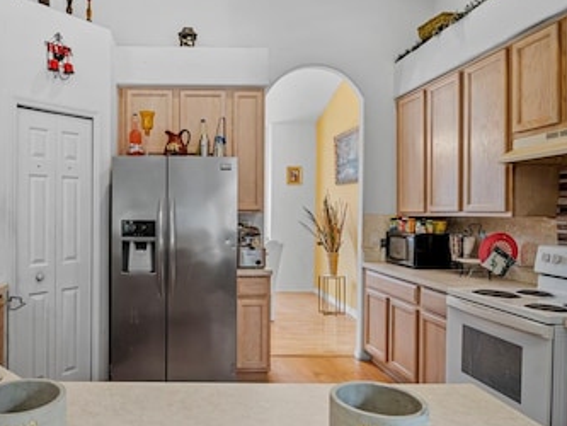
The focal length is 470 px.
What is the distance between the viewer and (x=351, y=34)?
14.6 ft

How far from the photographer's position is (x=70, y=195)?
3.10 m

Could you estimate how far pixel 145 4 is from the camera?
4018mm

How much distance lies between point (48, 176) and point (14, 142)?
1.12ft

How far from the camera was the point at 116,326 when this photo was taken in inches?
127

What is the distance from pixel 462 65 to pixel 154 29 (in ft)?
8.15

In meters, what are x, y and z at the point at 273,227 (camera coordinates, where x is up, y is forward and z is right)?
(-0.21, 7.13, -0.22)

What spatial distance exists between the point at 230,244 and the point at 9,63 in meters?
1.91

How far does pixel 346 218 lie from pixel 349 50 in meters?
2.45

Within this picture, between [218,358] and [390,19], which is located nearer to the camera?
[218,358]

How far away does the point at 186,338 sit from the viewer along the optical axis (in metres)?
3.32

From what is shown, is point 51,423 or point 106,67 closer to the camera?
point 51,423

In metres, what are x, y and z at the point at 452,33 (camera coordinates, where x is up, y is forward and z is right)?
(1.28, 3.61, 1.14)

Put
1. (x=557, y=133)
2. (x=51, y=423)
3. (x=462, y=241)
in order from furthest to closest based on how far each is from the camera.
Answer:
(x=462, y=241) > (x=557, y=133) > (x=51, y=423)

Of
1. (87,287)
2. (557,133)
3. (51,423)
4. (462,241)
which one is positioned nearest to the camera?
(51,423)

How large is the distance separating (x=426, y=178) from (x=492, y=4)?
128 centimetres

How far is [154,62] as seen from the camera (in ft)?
12.3

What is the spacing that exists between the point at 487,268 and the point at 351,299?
2.78 metres

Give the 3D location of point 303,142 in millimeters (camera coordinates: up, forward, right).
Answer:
(1080, 7321, 239)

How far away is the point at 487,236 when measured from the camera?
3718mm

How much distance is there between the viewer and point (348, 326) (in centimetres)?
549

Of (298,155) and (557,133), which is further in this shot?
(298,155)

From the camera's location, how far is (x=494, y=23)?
3.21 meters
